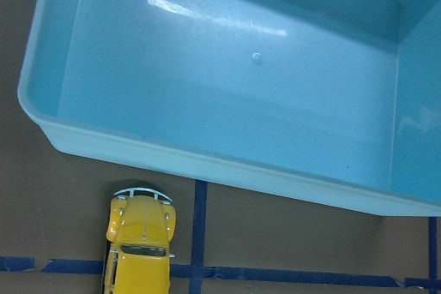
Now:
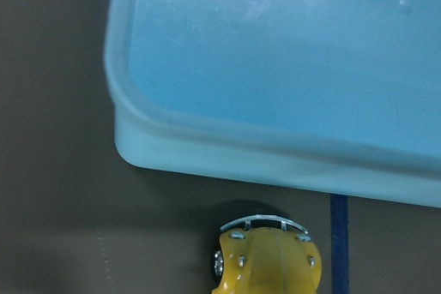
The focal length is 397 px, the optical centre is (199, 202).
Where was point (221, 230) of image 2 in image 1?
[114, 195]
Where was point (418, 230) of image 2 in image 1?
[258, 208]
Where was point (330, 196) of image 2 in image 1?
[195, 181]
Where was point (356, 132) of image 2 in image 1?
[215, 141]
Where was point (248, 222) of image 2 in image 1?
[132, 191]
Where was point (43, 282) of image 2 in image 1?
out of view
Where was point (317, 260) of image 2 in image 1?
[172, 216]
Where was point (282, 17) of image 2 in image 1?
[168, 65]
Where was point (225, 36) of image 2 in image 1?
[128, 75]
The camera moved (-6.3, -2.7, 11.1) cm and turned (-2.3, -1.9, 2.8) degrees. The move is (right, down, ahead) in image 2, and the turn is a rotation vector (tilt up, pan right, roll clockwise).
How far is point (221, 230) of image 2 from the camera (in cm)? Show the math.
Same point in image 1: (114, 195)
Lens distortion: small
With the camera's turn undone = (114, 195) rotated by (2.3, 1.9, -2.8) degrees = (127, 183)
Disparity in x = 127 − 221 = -94 px
Pixels from centre = 127 − 199 = -72 px
Depth = (focal length × move right − pixels from centre × move ahead) ÷ disparity = (397 × (-6.3) − (-72) × 11.1) ÷ (-94) = (-2501.1 − (-799.2)) ÷ (-94) = -1701.9 ÷ (-94) = 18.1 cm
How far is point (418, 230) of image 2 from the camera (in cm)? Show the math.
Same point in image 1: (258, 208)
Lens distortion: small
With the camera's turn undone = (258, 208) rotated by (2.3, 1.9, -2.8) degrees = (271, 189)
Disparity in x = 271 − 418 = -147 px
Pixels from centre = 271 − 199 = 72 px
Depth = (focal length × move right − pixels from centre × move ahead) ÷ disparity = (397 × (-6.3) − 72 × 11.1) ÷ (-147) = (-2501.1 − 799.2) ÷ (-147) = -3300.3 ÷ (-147) = 22.5 cm
